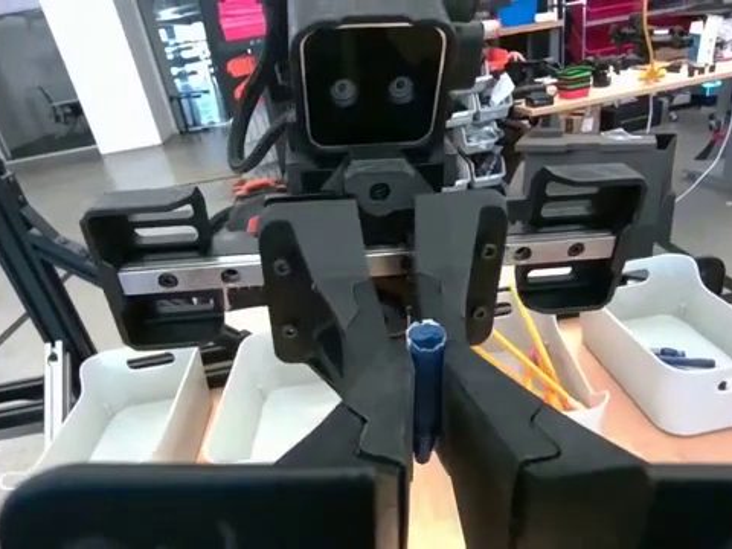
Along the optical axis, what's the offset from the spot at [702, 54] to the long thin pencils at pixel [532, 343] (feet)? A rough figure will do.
-6 feet

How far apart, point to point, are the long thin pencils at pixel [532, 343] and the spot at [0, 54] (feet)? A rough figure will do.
21 feet

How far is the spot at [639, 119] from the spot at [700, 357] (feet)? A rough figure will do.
11 feet

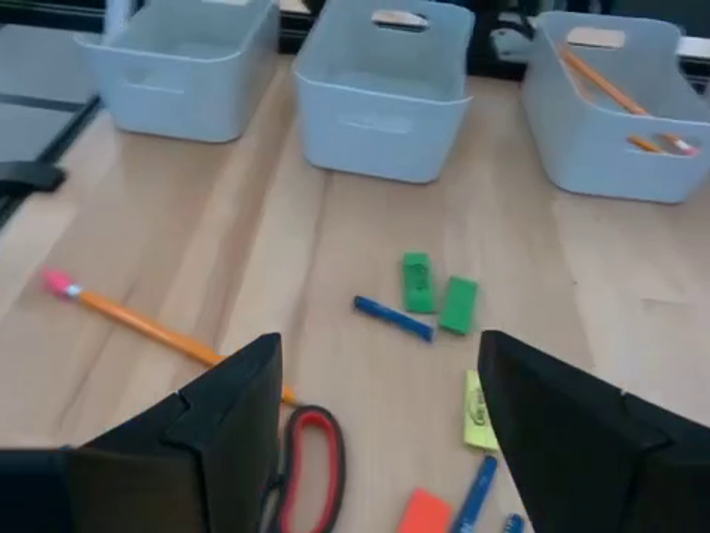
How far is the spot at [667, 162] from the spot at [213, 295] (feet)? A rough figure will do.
1 foot

